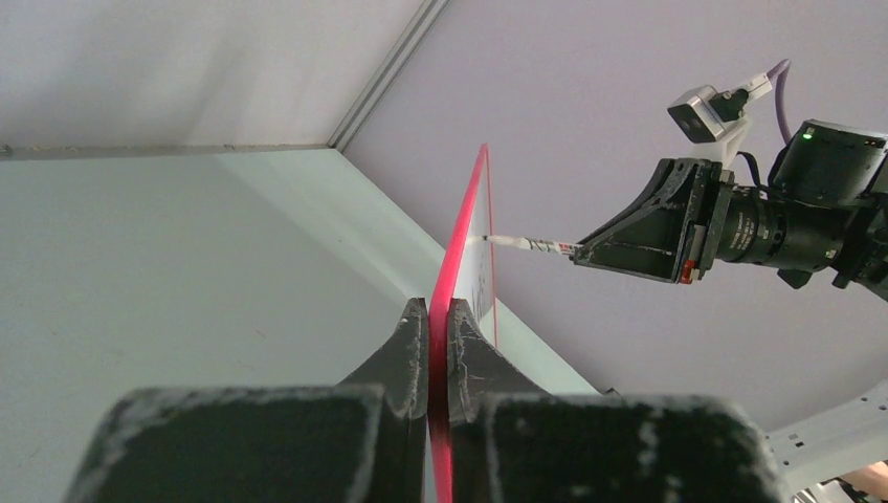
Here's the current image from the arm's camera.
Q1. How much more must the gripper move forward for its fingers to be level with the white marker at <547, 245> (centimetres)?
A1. about 17.1 cm

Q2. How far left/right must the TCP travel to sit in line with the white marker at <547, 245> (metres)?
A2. right by 0.087 m

